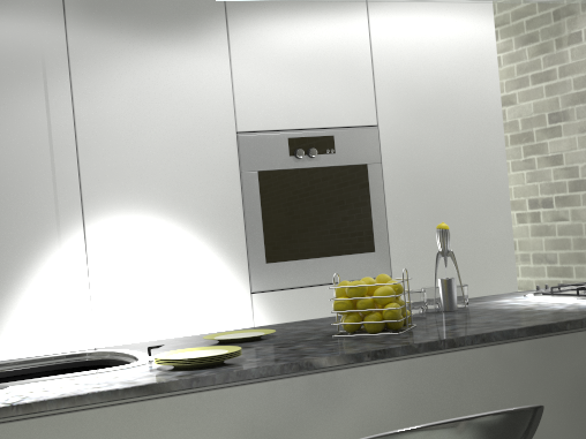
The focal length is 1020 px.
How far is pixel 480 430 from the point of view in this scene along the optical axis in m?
1.85

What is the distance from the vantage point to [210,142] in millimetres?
4371

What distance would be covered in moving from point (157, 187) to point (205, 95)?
45 cm

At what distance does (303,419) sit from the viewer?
242 centimetres

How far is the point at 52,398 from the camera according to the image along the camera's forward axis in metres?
2.18

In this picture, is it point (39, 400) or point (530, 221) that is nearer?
point (39, 400)

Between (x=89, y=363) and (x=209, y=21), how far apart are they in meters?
1.91

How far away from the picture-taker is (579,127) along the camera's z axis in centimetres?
614

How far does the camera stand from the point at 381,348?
2.52m

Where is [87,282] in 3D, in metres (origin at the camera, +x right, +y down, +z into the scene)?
(-0.83, 0.26, 4.13)

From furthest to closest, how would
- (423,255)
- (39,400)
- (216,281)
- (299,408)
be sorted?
(423,255), (216,281), (299,408), (39,400)

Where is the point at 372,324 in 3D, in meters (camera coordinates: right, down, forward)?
(0.22, 0.29, 2.80)

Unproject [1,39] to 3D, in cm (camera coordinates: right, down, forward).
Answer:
(-115, -71, 403)

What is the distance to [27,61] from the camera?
13.3ft

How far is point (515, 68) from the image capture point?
6.66 metres

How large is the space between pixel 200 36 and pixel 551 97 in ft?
9.22

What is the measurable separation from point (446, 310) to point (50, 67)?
6.28 ft

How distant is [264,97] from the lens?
4486 mm

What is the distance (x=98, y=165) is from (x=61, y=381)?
186 cm

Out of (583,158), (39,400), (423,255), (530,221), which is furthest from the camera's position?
(530,221)

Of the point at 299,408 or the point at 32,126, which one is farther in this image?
the point at 32,126

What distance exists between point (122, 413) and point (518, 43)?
498cm

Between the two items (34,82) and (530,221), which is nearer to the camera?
(34,82)
